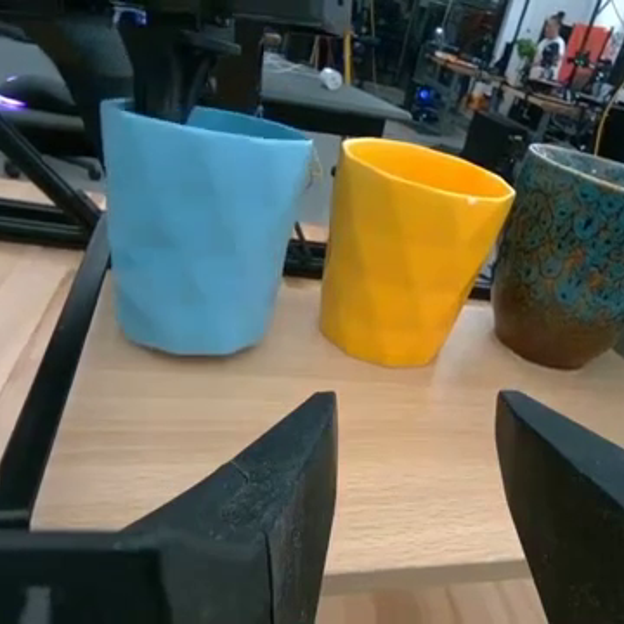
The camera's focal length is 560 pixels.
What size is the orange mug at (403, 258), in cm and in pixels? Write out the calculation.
Actual size ≈ 12.4 cm
Edges: (375, 362), (433, 150)
Size in the image = √((433 - 375)² + (362 - 150)²) = 220 px
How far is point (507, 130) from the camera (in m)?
3.885
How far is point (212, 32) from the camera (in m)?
0.225
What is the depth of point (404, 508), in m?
0.212
